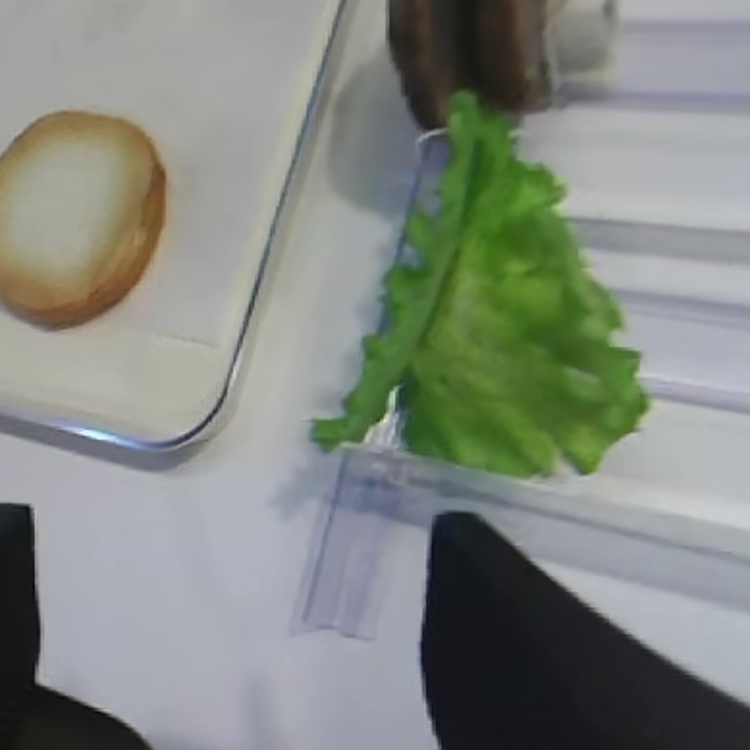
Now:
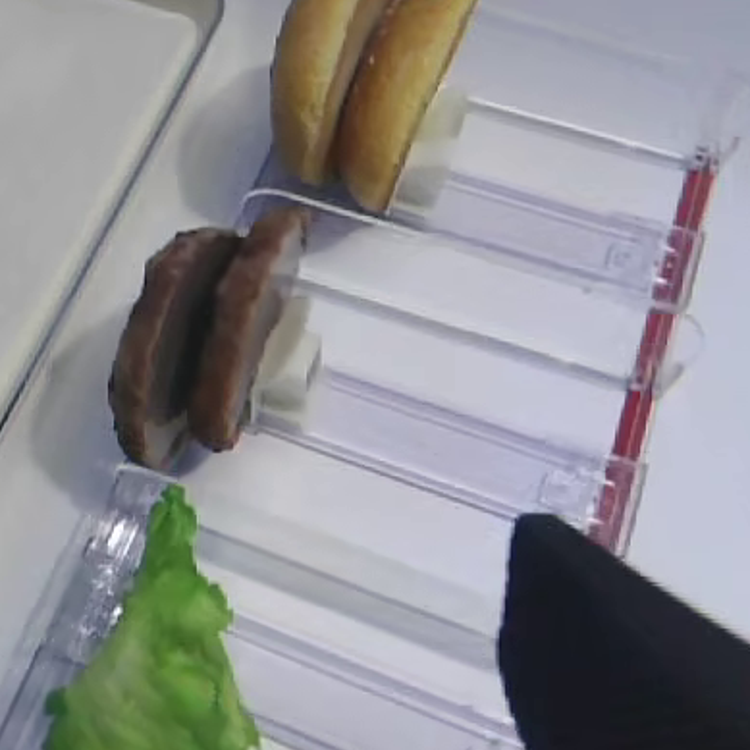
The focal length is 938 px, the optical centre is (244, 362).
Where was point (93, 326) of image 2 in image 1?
[369, 59]
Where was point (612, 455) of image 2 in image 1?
out of view
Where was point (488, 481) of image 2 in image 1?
out of view
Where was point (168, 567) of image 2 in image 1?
[488, 185]
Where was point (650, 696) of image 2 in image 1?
on the gripper
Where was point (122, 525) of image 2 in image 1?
hidden
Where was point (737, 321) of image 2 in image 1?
out of view
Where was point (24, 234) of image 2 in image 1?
out of view
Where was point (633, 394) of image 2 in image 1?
out of view
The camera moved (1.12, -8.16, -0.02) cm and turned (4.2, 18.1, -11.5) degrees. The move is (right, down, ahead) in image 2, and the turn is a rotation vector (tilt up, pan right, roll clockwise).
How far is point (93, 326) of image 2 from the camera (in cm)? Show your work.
Same point in image 1: (369, 59)
Lens distortion: small
Corrected for the turn = (369, 59) rotated by (-4.2, -18.1, 11.5) degrees = (123, 134)
Disparity in y = 134 - 326 = -192 px
Pixels from centre = 134 - 362 = -228 px
Depth = (focal length × move down - pixels from centre × move ahead) / disparity = (938 × (-8.16) - (-228) × (-0.02)) / (-192) = (-7654.08 - 4.56) / (-192) = -7658.64 / (-192) = 39.9 cm
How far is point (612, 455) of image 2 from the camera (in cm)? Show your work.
Same point in image 1: out of view, so can't triangulate
Depth by eye ≈ 36.3 cm
